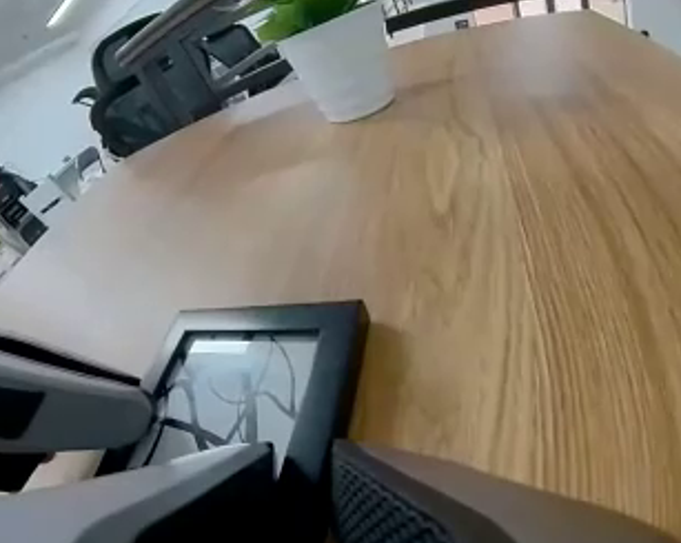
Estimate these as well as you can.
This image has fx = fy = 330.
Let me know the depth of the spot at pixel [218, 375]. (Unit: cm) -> 13.8 cm
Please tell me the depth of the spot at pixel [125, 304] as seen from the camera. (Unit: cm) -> 24.9 cm
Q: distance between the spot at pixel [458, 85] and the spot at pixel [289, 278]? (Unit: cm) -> 26.2 cm
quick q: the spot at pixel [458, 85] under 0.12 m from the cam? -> No
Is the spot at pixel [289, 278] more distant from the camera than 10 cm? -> Yes
